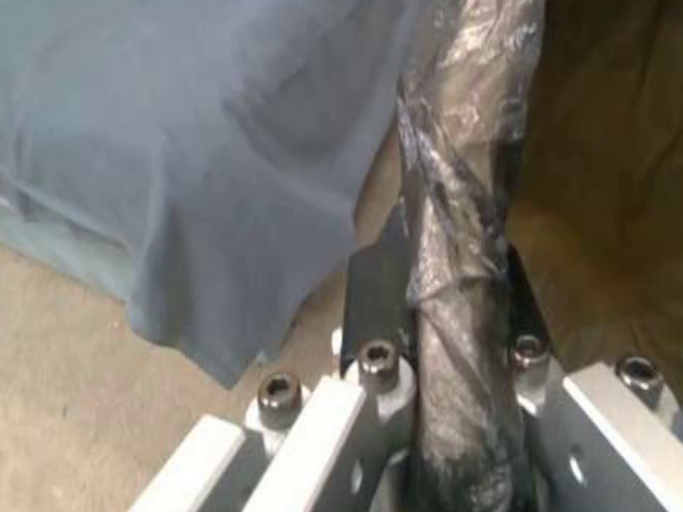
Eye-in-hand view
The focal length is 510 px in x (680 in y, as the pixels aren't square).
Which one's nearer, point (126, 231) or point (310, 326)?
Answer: point (126, 231)
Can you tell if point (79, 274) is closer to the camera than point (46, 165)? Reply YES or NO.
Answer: NO
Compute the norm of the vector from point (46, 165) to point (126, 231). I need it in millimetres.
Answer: 93
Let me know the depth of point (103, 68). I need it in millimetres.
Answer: 474
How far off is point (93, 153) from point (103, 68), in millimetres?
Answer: 75
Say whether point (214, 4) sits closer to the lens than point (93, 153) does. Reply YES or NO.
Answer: NO
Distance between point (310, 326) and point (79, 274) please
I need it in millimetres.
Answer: 362
